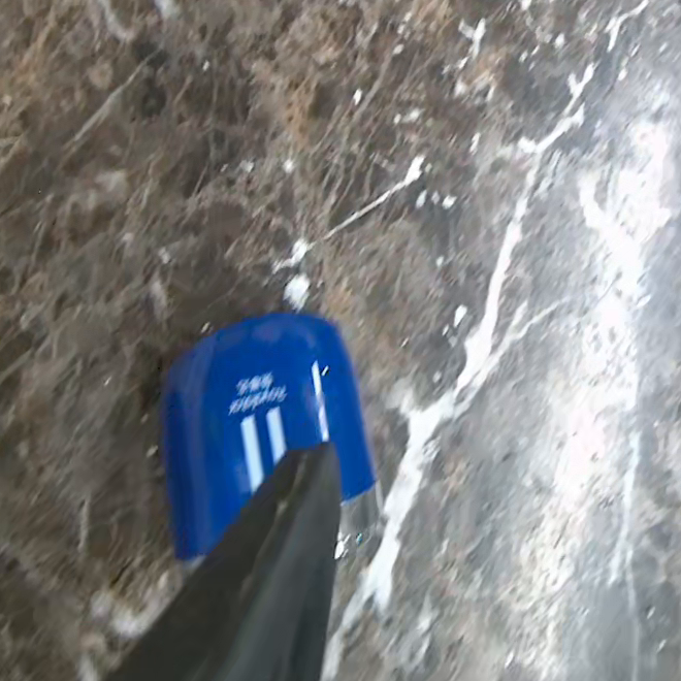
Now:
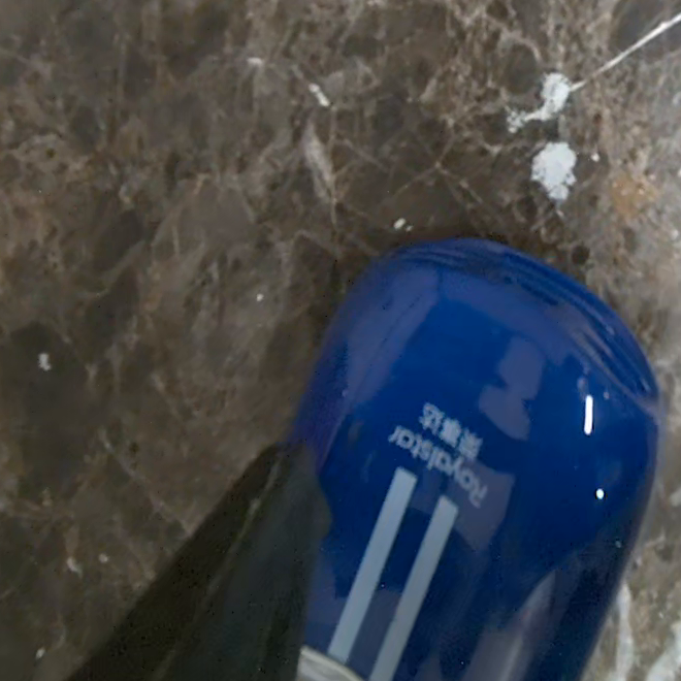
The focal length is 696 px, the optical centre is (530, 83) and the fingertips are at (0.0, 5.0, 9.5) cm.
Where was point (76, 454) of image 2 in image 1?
out of view
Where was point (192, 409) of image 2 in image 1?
[45, 466]
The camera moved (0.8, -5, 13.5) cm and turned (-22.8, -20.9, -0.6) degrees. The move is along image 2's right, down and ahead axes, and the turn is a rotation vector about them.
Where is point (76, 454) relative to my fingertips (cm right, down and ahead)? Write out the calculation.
Match in image 1: out of view, so can't triangulate
Estimated depth ≈ 13.6 cm
Right of the camera ≈ -8.9 cm
Down from the camera ≈ 6.8 cm
From the fingertips = (right, down, depth) − fingertips = (-8.9, 6.8, 13.6) − (0.0, 5.0, 9.5) = (-8.9, 1.8, 4.1) cm
Would closing now pinch that exact spot? no
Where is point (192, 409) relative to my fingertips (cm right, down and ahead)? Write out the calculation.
Match in image 1: (45, 466)
Lens distortion: small
Corrected for the turn = (45, 466) rotated by (22.8, 20.9, 0.6) degrees = (387, 123)
Disparity in y = 123 − 409 = -286 px
Pixels from centre = 123 − 83 = 40 px
Depth = (focal length × move down − pixels from centre × move ahead) ÷ disparity = (696 × (-5) − 40 × 13.5) ÷ (-286) = (-3480 − 540) ÷ (-286) = -4020 ÷ (-286) = 14.1 cm
Right of the camera ≈ -6.8 cm
Down from the camera ≈ 6.2 cm
From the fingertips = (right, down, depth) − fingertips = (-6.8, 6.2, 14.1) − (0.0, 5.0, 9.5) = (-6.8, 1.2, 4.6) cm
Would closing now pinch that exact spot? no
